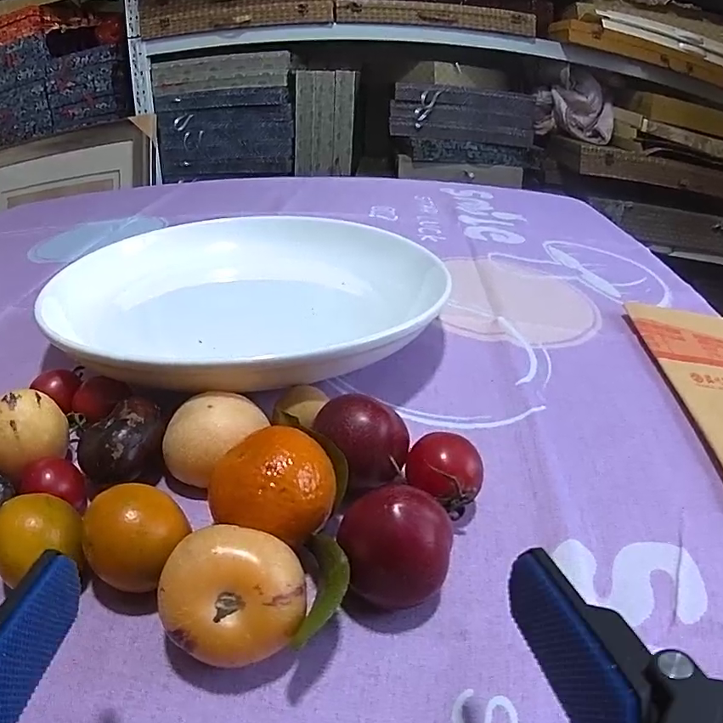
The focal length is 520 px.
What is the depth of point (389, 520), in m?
0.158
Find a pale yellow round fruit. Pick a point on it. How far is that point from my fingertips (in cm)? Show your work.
Where the fingertips would meet: at (296, 554), depth ≈ 12.9 cm
Pale yellow round fruit: at (208, 422), depth ≈ 21.1 cm
Ahead = object depth - fingertip depth = 21.1 - 12.9 = 8.2 cm
Right of the fingertips ≈ -3.5 cm
Down from the fingertips ≈ -3.1 cm
Total distance = √(ahead² + right² + down²) = √(8.2² + (-3.5)² + (-3.1)²) = 9.4 cm
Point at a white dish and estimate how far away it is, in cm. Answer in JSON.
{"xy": [223, 303], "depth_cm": 34.6}
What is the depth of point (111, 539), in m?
0.160
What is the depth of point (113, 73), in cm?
128.3
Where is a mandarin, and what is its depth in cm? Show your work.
Position in the image: (274, 484)
Edges: (216, 463), (335, 498)
Size in pixels = √((335 - 216)² + (498 - 463)²) = 124 px
True size ≈ 4.3 cm
Depth = focal length × true size / size in pixels = 520 × 4.3 / 124 = 18.0 cm
